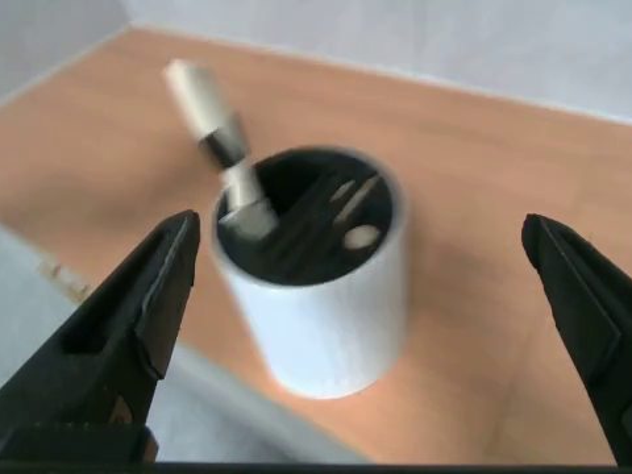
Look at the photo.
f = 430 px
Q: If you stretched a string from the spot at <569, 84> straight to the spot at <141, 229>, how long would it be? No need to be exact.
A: The distance is about 26 in.
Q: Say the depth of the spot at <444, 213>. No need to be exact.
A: Roughly 22 in.
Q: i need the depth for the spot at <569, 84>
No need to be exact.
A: Close to 24 in.
